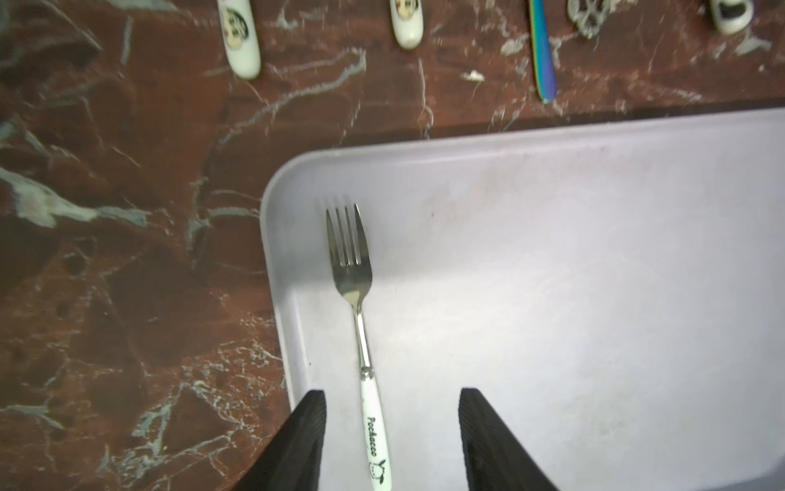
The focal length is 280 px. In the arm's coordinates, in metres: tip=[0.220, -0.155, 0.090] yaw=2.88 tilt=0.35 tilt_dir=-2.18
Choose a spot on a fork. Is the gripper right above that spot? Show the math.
Fork: at (351, 272)
Where the gripper would land: (376, 312)
Gap right in the picture ≈ -0.015 m
Gap up in the picture ≈ 0.024 m
Picture right, in the arm's axes = (cos(yaw), sin(yaw)) = (cos(2.88), sin(2.88)) = (-0.966, 0.259)
Picture up, in the arm's axes = (-sin(yaw), cos(yaw)) = (-0.259, -0.966)
Move = gap right × picture right + gap up × picture up = -0.015 × (-0.966, 0.259) + 0.024 × (-0.259, -0.966) = (0.008, -0.027) m
Goal = tip + move = (0.220, -0.155) + (0.008, -0.027) = (0.228, -0.182) m
Length of the move = √(0.008² + (-0.027)²) = 0.028 m
Lined up (within 0.02 m)? 0.028 ≥ 0.02, so no
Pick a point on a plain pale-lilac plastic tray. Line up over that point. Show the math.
Plain pale-lilac plastic tray: at (595, 298)
Where the gripper would land: (376, 312)
Gap right in the picture ≈ 0.146 m
Gap up in the picture ≈ 0.003 m
Picture right, in the arm's axes = (cos(yaw), sin(yaw)) = (cos(2.88), sin(2.88)) = (-0.966, 0.259)
Picture up, in the arm's axes = (-sin(yaw), cos(yaw)) = (-0.259, -0.966)
Move = gap right × picture right + gap up × picture up = 0.146 × (-0.966, 0.259) + 0.003 × (-0.259, -0.966) = (-0.142, 0.035) m
Goal = tip + move = (0.220, -0.155) + (-0.142, 0.035) = (0.078, -0.120) m
Length of the move = √((-0.142)² + 0.035²) = 0.146 m
Lined up before the move (within 0.02 m)? 0.146 ≥ 0.02, so no
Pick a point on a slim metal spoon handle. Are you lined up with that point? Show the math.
Slim metal spoon handle: at (544, 55)
Where the gripper would land: (376, 312)
Gap right in the picture ≈ 0.099 m
Gap up in the picture ≈ 0.142 m
Picture right, in the arm's axes = (cos(yaw), sin(yaw)) = (cos(2.88), sin(2.88)) = (-0.966, 0.259)
Picture up, in the arm's axes = (-sin(yaw), cos(yaw)) = (-0.259, -0.966)
Move = gap right × picture right + gap up × picture up = 0.099 × (-0.966, 0.259) + 0.142 × (-0.259, -0.966) = (-0.132, -0.112) m
Goal = tip + move = (0.220, -0.155) + (-0.132, -0.112) = (0.088, -0.267) m
Length of the move = √((-0.132)² + (-0.112)²) = 0.173 m
Lined up (within 0.02 m)? 0.173 ≥ 0.02, so no
